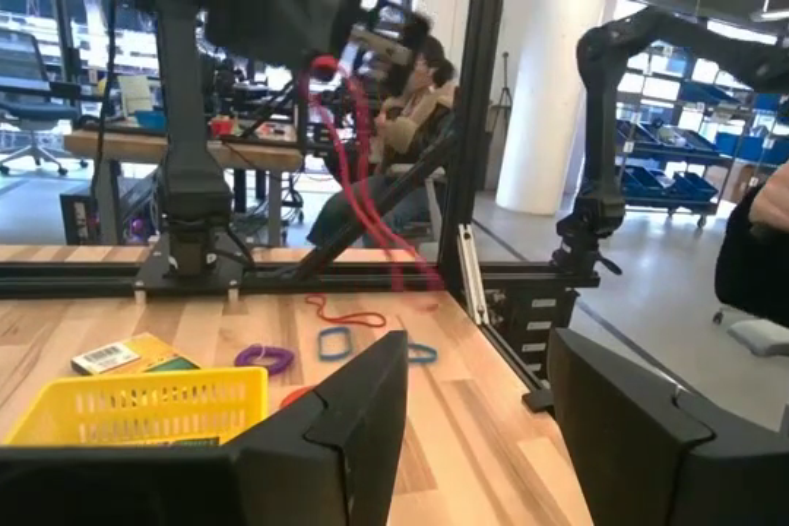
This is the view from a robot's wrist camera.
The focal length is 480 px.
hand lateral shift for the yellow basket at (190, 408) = 21.2 cm left.
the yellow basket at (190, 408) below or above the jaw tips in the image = Below.
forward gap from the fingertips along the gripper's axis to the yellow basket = 21.8 cm.
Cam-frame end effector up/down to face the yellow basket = Down.
